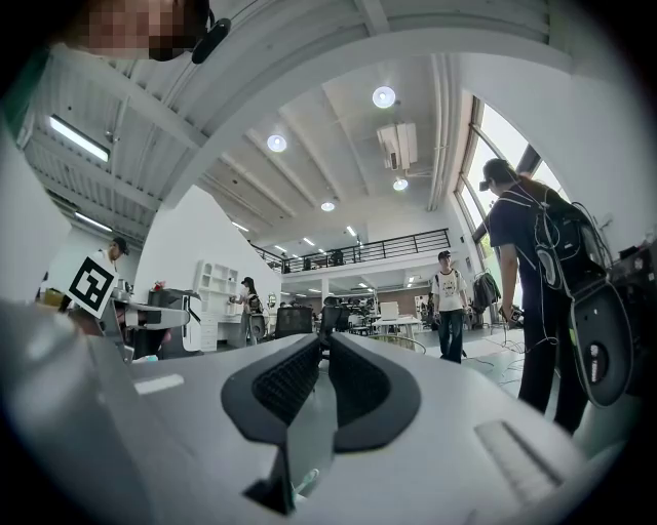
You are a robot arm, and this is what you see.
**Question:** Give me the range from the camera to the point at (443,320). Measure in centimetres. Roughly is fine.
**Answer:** 172 centimetres.

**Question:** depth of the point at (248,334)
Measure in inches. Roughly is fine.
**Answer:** 116 inches.

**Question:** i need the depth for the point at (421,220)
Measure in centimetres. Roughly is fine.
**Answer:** 533 centimetres.

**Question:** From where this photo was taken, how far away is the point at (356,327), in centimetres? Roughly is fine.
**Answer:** 404 centimetres.

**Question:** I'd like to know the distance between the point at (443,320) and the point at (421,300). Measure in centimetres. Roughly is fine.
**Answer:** 651 centimetres.

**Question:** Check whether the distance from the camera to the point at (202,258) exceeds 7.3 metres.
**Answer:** No.

